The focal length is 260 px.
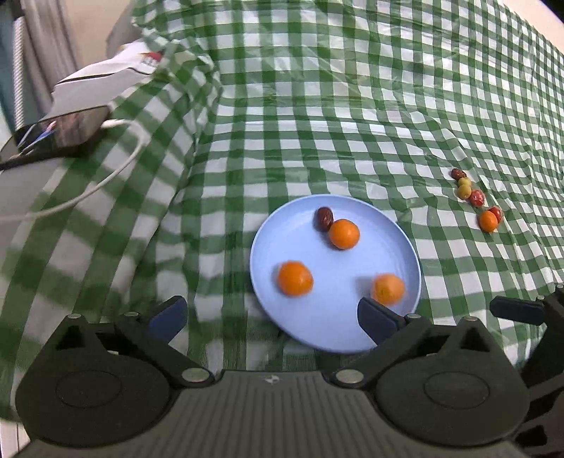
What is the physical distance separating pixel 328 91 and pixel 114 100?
1.395 feet

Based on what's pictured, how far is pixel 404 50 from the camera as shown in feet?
1.471

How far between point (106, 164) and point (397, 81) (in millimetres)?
612

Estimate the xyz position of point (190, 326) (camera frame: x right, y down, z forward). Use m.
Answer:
(-0.074, 0.081, 0.214)

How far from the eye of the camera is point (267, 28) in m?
0.426

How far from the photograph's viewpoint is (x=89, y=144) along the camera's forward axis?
0.196 metres

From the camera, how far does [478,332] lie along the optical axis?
68mm

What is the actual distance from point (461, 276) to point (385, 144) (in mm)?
283

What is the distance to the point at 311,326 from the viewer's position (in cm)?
25.6

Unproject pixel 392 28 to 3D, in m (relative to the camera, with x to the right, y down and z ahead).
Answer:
(0.275, -0.479, 0.418)

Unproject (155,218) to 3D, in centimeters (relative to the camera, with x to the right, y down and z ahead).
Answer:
(-12.3, -1.7, 25.0)

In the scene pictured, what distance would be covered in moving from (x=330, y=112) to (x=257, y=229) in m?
0.337

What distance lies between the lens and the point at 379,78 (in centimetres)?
49.1

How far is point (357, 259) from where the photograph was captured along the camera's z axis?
12.06 inches

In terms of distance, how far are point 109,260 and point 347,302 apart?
0.795ft

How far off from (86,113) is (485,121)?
0.838 metres

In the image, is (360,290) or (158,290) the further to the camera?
(360,290)

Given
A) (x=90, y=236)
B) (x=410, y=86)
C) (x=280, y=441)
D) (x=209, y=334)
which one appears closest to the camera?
(x=280, y=441)

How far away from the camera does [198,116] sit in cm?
41.2

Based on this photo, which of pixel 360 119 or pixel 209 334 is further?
pixel 360 119

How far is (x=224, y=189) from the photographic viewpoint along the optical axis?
1.201 ft

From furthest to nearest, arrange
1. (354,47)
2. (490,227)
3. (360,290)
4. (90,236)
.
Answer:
(354,47)
(490,227)
(360,290)
(90,236)

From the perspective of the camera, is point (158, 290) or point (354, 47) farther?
point (354, 47)
